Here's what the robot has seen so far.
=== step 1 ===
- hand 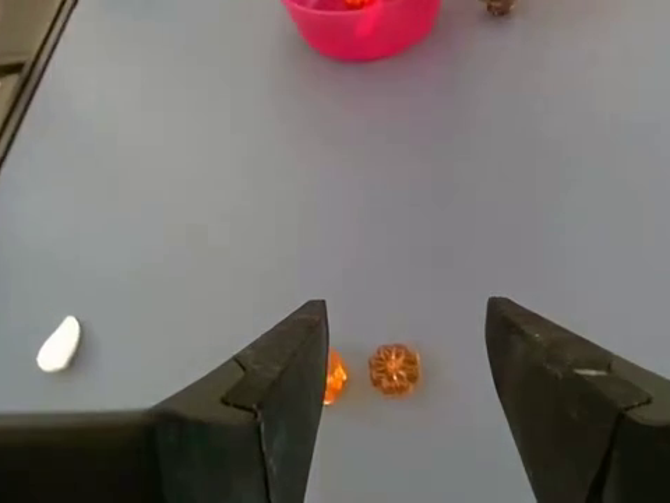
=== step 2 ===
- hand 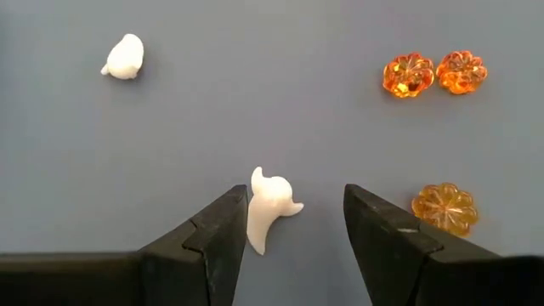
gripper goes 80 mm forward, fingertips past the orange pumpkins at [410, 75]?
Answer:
yes
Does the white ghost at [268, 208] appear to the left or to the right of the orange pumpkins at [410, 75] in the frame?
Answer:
left
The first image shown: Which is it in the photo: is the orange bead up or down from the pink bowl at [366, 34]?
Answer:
down
